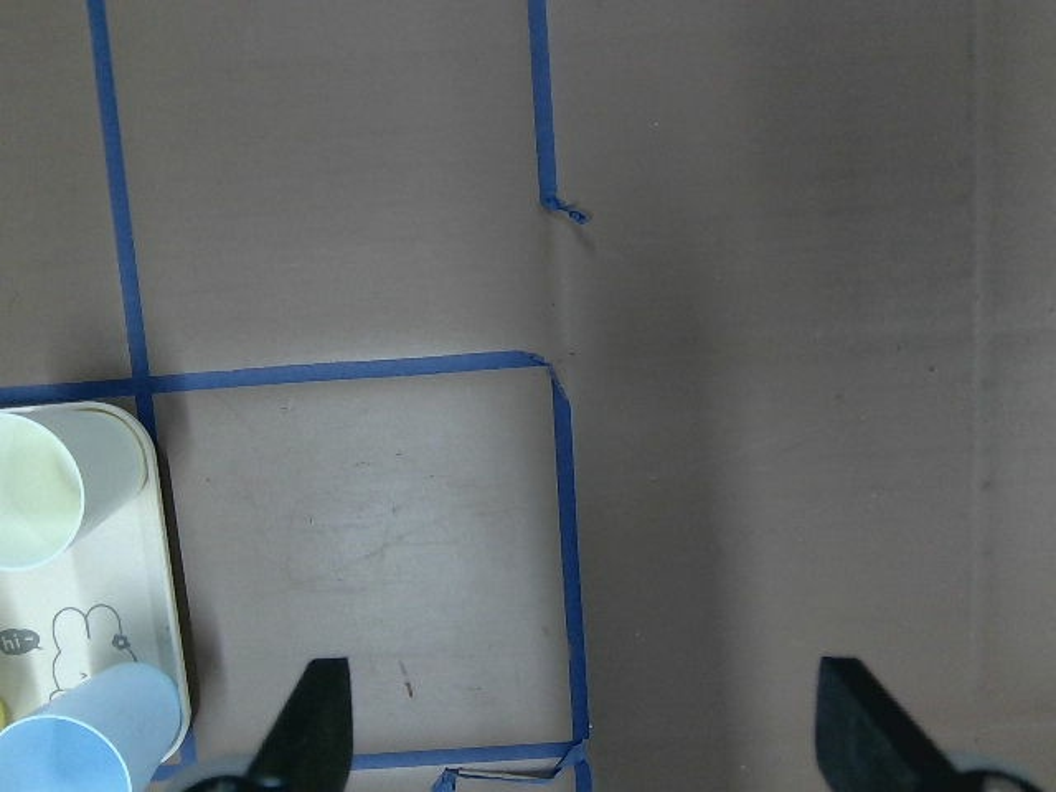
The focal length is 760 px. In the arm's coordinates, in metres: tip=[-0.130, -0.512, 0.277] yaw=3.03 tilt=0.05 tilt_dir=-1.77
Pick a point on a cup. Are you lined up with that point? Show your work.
Cup: at (71, 457)
Going straight down, the gripper lands at: (555, 464)
Gap right in the image: about -0.234 m
Gap up in the image: about 0.021 m
Image right, in the arm's axes = (cos(yaw), sin(yaw)) = (cos(3.03), sin(3.03)) = (-0.994, 0.111)
Image up, in the arm's axes = (-sin(yaw), cos(yaw)) = (-0.111, -0.994)
Move = gap right * image right + gap up * image up = -0.234 * (-0.994, 0.111) + 0.021 * (-0.111, -0.994) = (0.230, -0.047) m
Goal = tip + move = (-0.130, -0.512) + (0.230, -0.047) = (0.100, -0.559) m
Distance to move = sqrt(0.230^2 + (-0.047)^2) = 0.235 m
Lined up (within 0.02 m)? 0.235 >= 0.02, so no
